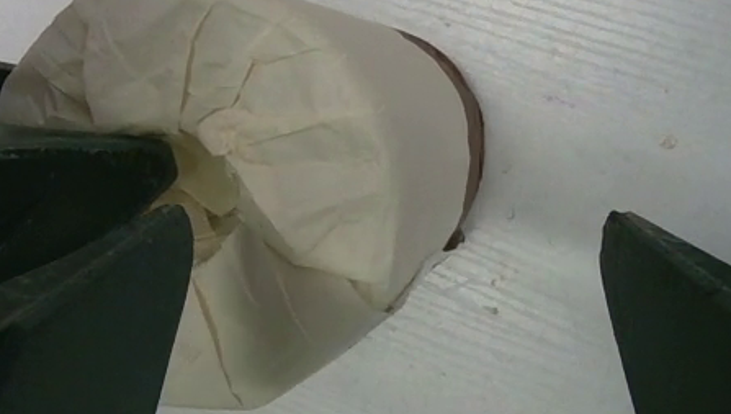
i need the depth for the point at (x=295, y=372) 17.5 cm
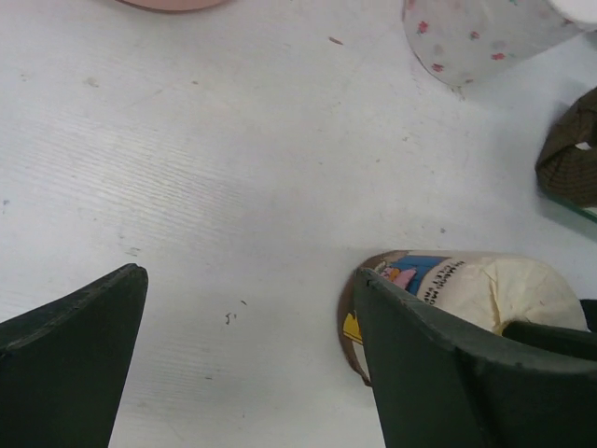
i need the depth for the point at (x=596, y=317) 28.0 cm
